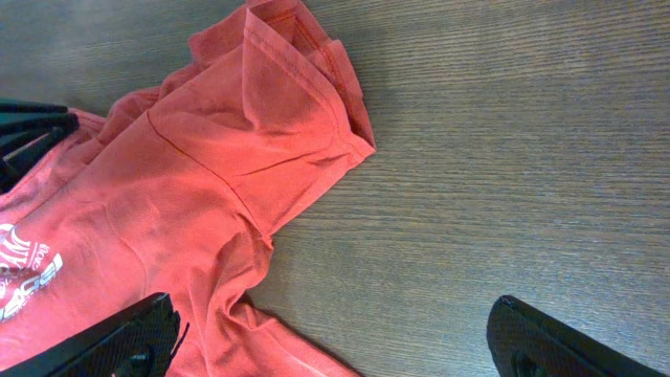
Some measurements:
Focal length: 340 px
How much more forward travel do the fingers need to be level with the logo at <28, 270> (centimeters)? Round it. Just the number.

17

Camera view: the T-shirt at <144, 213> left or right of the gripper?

left

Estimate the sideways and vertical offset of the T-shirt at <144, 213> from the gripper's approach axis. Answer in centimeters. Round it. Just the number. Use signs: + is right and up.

[-14, -5]

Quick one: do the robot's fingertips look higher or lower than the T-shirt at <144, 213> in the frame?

lower

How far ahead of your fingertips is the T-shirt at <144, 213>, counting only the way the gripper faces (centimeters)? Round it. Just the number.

15

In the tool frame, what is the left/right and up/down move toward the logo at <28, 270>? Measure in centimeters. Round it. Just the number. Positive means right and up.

[-27, -12]

